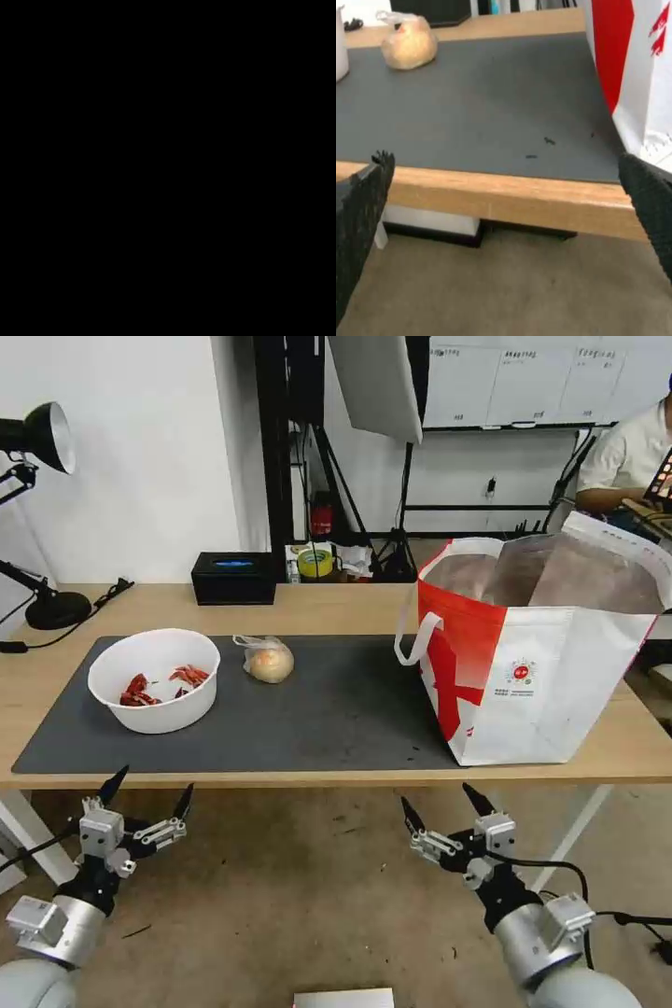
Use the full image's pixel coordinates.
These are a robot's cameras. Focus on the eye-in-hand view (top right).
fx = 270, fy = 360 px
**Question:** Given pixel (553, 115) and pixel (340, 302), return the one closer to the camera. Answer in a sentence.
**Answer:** Measured from the camera, the closer of pixel (553, 115) and pixel (340, 302) is pixel (340, 302).

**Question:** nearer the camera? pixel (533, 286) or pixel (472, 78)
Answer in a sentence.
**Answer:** From the camera's viewpoint, the closer of pixel (533, 286) and pixel (472, 78) is pixel (472, 78).

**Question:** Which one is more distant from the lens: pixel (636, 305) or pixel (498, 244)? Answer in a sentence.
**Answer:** Comparing pixel (498, 244) and pixel (636, 305), the more distant object is pixel (498, 244).

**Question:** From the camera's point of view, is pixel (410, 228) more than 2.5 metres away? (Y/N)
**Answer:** N

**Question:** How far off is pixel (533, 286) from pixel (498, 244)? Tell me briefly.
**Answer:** The Euclidean distance from pixel (498, 244) to pixel (533, 286) measures 0.245 metres.

